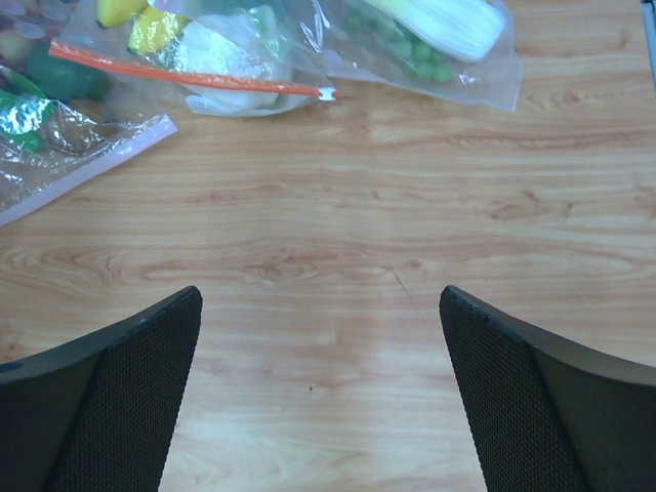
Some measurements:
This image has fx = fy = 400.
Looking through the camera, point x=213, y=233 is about 42.4 centimeters away.
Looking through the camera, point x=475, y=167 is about 42.0 centimeters away.
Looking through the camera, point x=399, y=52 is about 41.9 centimeters away.
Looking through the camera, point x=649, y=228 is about 39.5 centimeters away.
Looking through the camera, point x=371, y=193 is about 42.1 centimeters away.
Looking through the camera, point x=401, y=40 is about 41.6 centimeters away.
